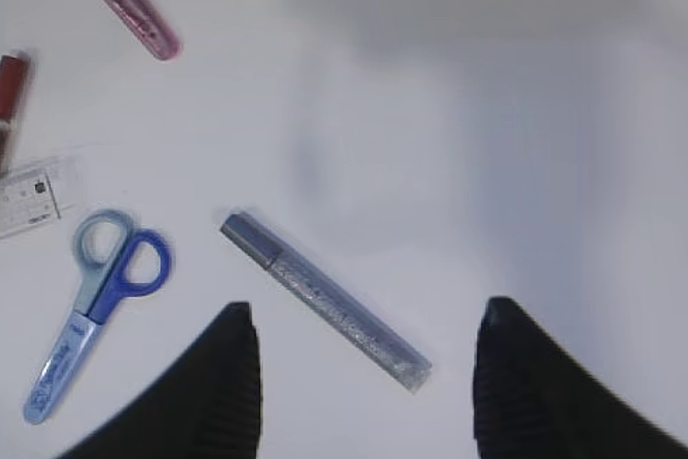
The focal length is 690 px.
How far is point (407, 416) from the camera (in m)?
0.358
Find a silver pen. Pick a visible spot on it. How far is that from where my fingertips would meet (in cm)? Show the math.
Where the fingertips would meet: pixel (362, 320), depth ≈ 12.1 cm
Silver pen: pixel (308, 285), depth ≈ 35.1 cm
Ahead = object depth − fingertip depth = 35.1 − 12.1 = 23.0 cm
Right of the fingertips ≈ -3.0 cm
Down from the fingertips ≈ 3.0 cm
Total distance = √(ahead² + right² + down²) = √(23.0² + (-3.0)² + 3.0²) = 23.4 cm
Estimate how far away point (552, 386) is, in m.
0.088
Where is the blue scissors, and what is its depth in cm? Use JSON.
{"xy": [106, 286], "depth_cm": 36.8}
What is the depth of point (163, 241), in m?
0.369
